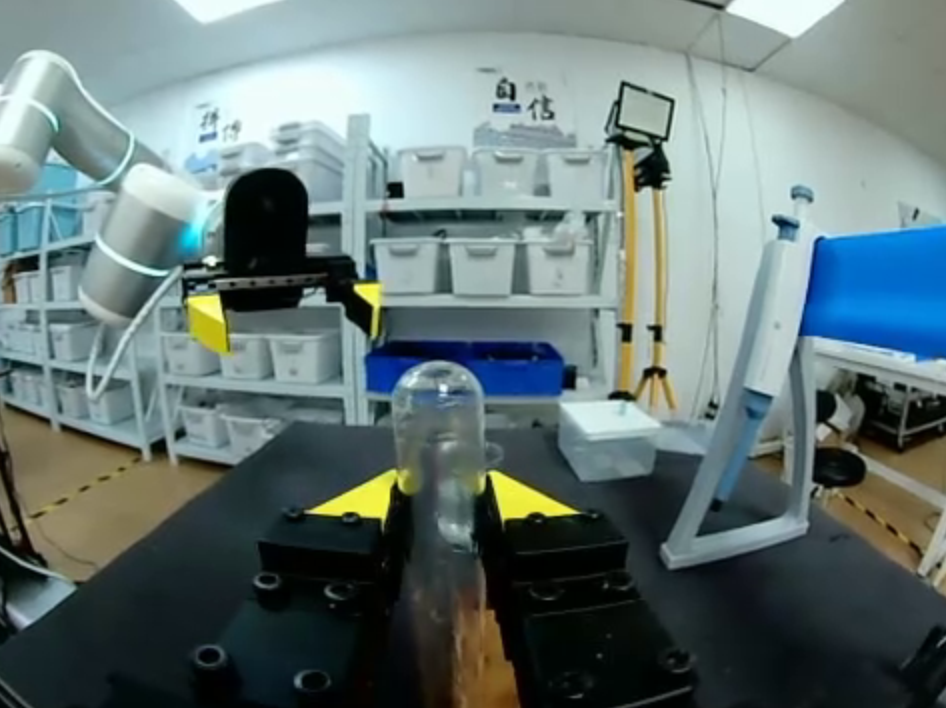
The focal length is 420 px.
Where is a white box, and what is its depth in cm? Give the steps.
Pixel: (481, 261)
Endpoints: (451, 267), (513, 267)
Apparent span = 513 - 451 = 62 px
True span ≈ 25.2 cm
Distance = focal length × true span / apparent span = 420 × 25.2 / 62 = 170.7 cm
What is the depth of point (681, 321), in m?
2.227
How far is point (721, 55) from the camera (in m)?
1.994
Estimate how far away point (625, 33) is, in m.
2.039
